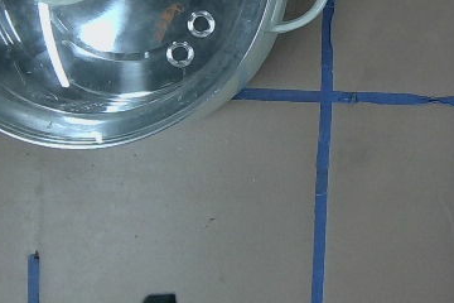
Distance from the claw tips to the lid at <130, 39> is estimated at 288mm.
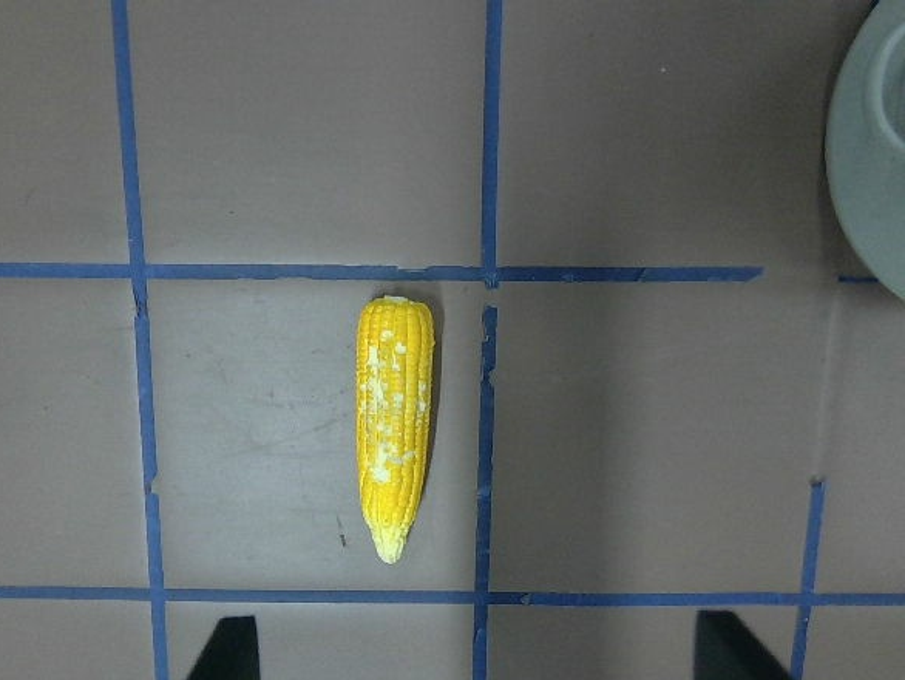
Distance from the claw tips to the pot at <873, 155> is estimated at 425mm.
